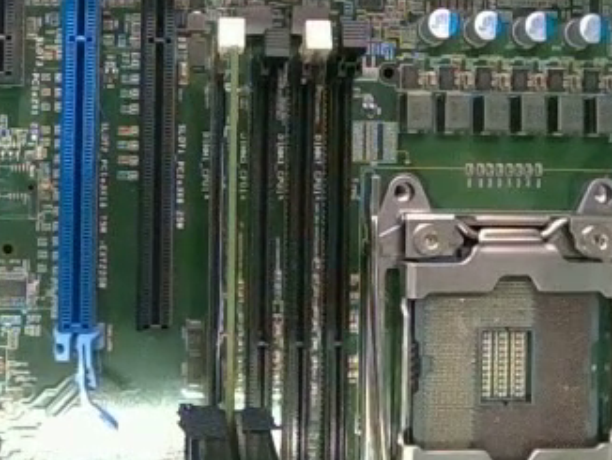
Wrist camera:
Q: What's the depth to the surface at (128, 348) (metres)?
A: ~0.199 m
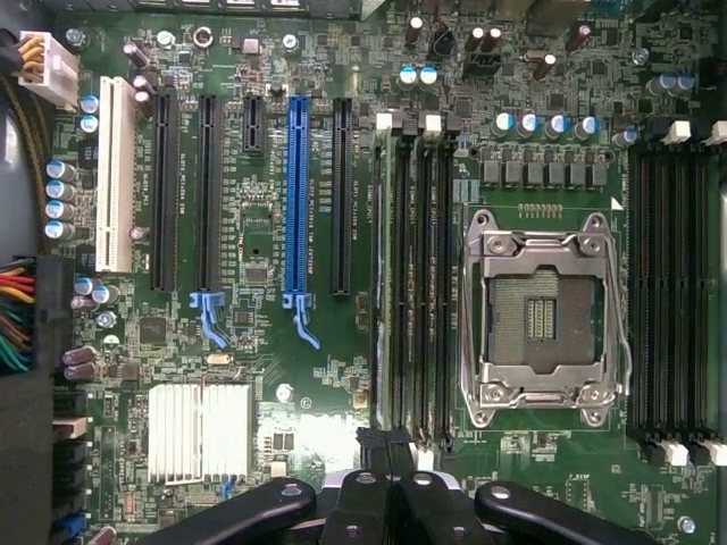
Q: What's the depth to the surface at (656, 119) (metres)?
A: ~0.202 m
